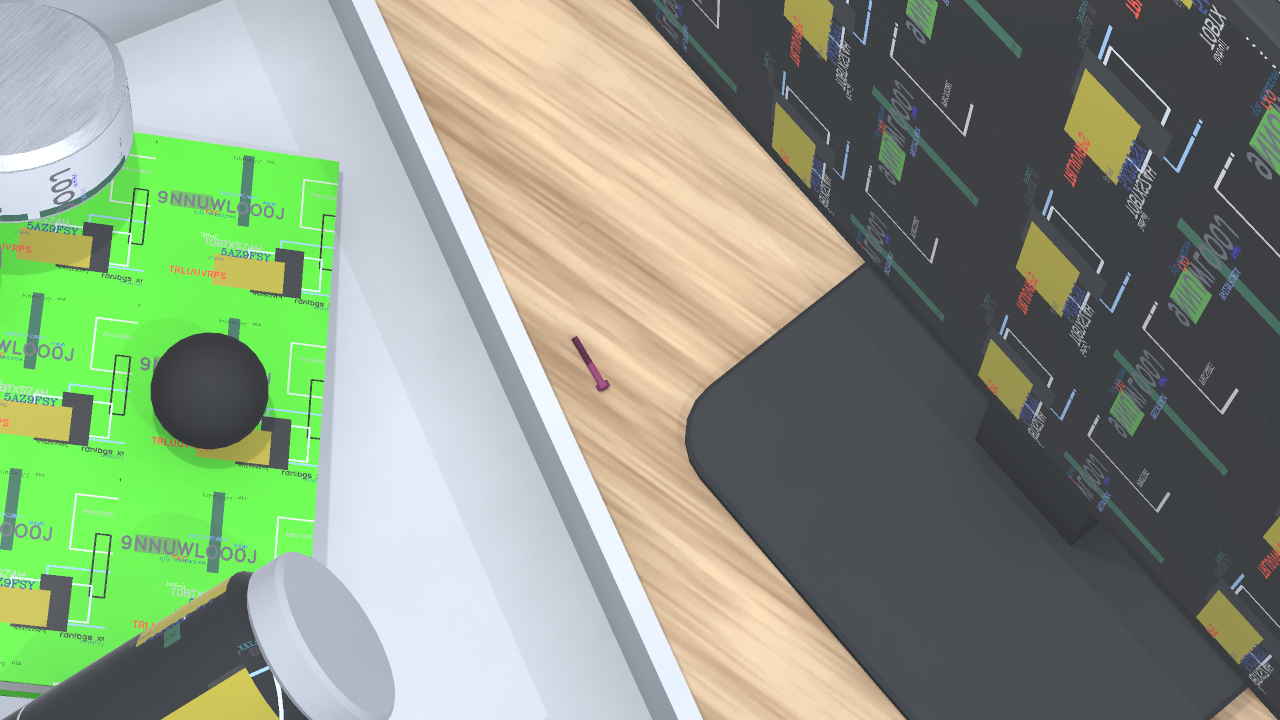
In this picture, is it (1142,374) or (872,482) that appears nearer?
(1142,374)

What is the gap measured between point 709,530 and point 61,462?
24.7 centimetres

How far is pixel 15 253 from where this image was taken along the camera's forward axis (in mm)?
1042

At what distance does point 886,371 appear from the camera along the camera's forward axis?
3.528 feet

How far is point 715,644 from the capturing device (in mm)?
1053

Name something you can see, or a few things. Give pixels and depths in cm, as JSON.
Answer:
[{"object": "bolt", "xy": [590, 365], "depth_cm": 108.4}]

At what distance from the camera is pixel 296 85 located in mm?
1123

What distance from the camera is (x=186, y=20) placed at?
3.714 ft

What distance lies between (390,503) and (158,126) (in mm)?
186

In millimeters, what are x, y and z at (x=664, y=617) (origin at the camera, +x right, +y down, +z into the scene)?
(9, 98, 1057)

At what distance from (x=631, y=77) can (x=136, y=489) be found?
269 mm

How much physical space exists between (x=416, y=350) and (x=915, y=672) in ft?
0.761

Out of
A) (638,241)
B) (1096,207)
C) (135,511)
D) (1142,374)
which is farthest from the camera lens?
(638,241)

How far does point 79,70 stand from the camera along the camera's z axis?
996 millimetres

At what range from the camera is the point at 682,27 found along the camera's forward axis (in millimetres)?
995

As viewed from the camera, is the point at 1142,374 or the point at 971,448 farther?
the point at 971,448

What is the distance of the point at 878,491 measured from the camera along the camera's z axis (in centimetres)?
106.1

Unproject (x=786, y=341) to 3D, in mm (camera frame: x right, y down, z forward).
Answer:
(57, -7, 1080)
